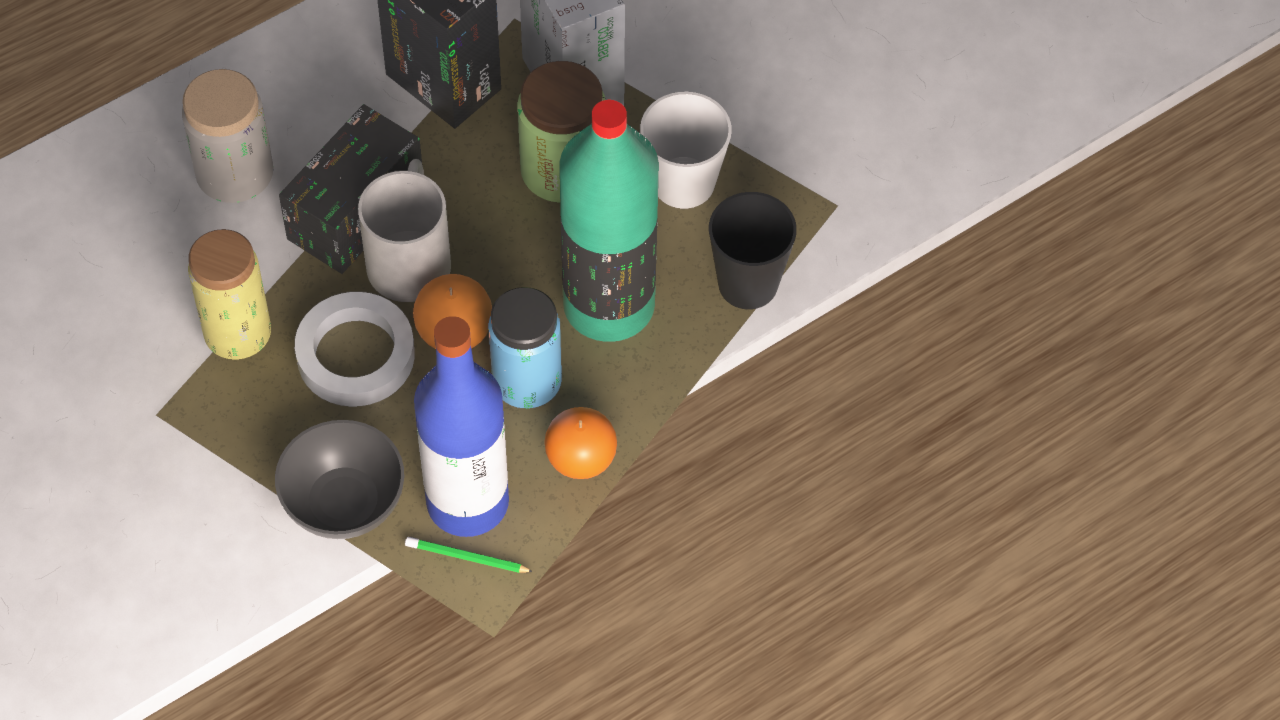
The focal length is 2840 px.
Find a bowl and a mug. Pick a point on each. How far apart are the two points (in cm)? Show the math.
Bowl: pixel (339, 479), depth ≈ 260.5 cm
Mug: pixel (404, 233), depth ≈ 274.0 cm
Offset across the image ≈ 23.7 cm
Depth offset = 274.0 − 260.5 = 13.5 cm
Distance = √(offset across the image² + depth offset²) = √(23.7² + 13.5²) = 27.3 cm
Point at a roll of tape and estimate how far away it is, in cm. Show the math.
Pixel: (349, 312)
Edge pixels: (295, 349), (413, 349)
Span in the image = 413 − 295 = 118 px
Physical span ≈ 11.0 cm
Distance from the camera = focal length × physical span / span in the image = 2840 × 11.0 / 118 = 264.7 cm
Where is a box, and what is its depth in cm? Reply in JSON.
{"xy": [577, 38], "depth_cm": 268.9}
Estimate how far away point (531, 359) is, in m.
2.56
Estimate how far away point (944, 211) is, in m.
2.76
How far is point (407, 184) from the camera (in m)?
2.67
